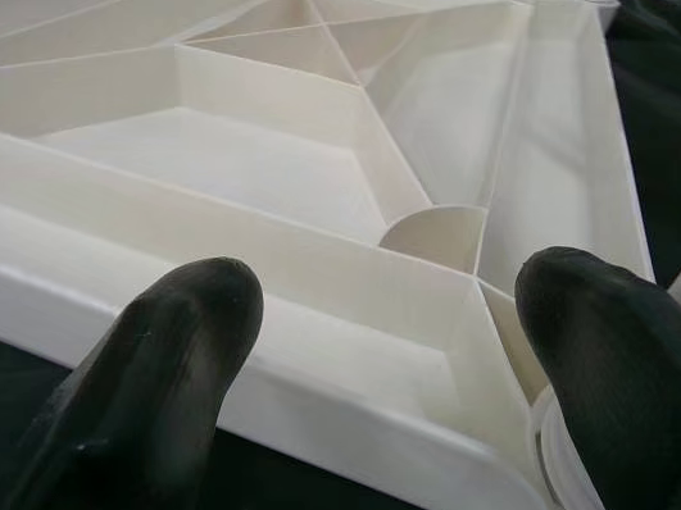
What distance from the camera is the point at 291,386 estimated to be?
109 millimetres

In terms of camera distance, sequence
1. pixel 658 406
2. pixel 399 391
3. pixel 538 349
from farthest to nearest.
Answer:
pixel 399 391
pixel 538 349
pixel 658 406

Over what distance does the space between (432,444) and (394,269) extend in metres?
0.047

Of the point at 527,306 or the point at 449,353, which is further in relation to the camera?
the point at 449,353

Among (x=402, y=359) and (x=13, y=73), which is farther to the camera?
(x=13, y=73)

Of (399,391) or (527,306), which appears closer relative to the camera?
(527,306)

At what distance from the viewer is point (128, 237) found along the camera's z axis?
153mm

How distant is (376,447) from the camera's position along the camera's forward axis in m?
0.105

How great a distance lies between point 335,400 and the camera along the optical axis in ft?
0.345

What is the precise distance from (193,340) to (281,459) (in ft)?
0.224

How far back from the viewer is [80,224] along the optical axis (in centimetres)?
15.6

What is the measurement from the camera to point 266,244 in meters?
0.142

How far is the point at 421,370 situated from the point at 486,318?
0.026 metres

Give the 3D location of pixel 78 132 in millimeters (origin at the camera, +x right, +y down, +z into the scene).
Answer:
(-106, -50, 209)

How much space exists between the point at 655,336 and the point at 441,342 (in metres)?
0.074

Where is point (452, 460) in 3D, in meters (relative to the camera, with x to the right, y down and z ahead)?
(0.021, 0.039, 0.100)

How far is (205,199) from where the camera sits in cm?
14.2

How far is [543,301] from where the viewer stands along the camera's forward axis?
0.093 metres

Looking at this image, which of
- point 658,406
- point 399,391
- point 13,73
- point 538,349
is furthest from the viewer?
point 13,73

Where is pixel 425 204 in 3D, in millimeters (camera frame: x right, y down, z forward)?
(28, -17, 170)

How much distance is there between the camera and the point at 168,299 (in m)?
0.075

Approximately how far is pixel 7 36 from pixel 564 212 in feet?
0.759

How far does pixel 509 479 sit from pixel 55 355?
11.2 cm
